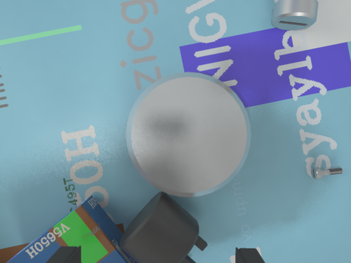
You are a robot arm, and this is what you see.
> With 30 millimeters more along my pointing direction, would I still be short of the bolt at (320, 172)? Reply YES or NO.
YES
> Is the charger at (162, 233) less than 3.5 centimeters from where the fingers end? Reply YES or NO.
YES
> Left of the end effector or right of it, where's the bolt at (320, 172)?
right
